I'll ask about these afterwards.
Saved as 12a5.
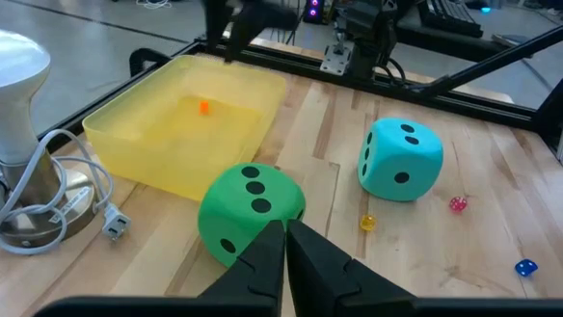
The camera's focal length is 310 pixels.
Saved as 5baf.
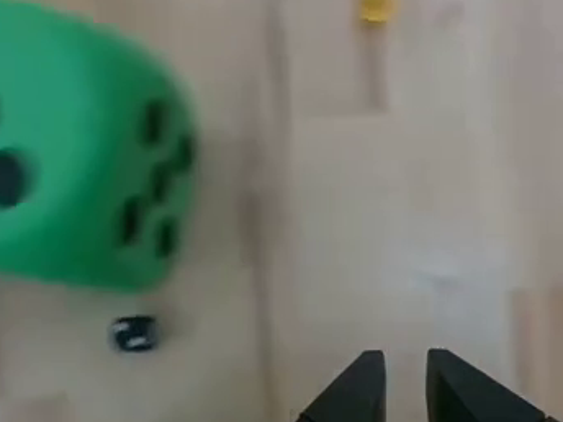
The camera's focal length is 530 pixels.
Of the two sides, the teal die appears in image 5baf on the left.
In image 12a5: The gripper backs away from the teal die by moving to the left.
